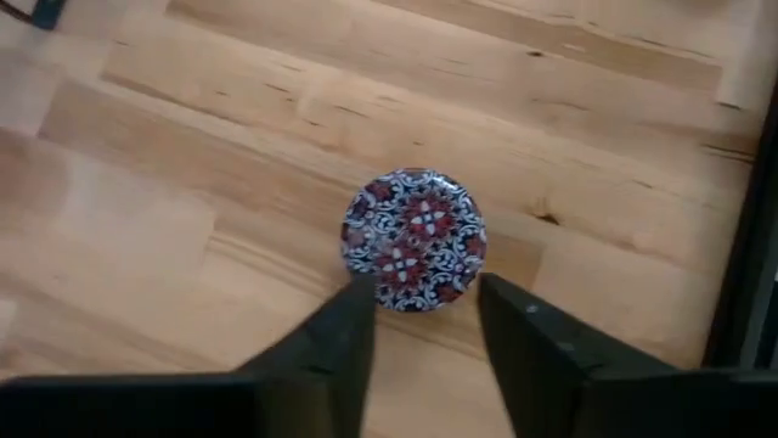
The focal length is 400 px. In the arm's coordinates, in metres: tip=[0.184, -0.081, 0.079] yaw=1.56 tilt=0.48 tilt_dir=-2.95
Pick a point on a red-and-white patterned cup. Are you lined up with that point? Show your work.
Red-and-white patterned cup: at (412, 239)
Spot straight below the gripper: (436, 281)
Offset right in the picture ≈ -0.009 m
Offset up in the picture ≈ 0.017 m
Picture right, in the arm's axes = (cos(yaw), sin(yaw)) = (cos(1.56), sin(1.56)) = (0.011, 1.000)
Picture up, in the arm's axes = (-sin(yaw), cos(yaw)) = (-1.000, 0.011)
Move = offset right · picture right + offset up · picture up = -0.009 · (0.011, 1.000) + 0.017 · (-1.000, 0.011) = (-0.017, -0.009) m
Goal = tip + move = (0.184, -0.081) + (-0.017, -0.009) = (0.167, -0.090) m
Length of the move = √((-0.017)² + (-0.009)²) = 0.019 m
Lined up (within 0.02 m)? 0.019 < 0.02, so yes
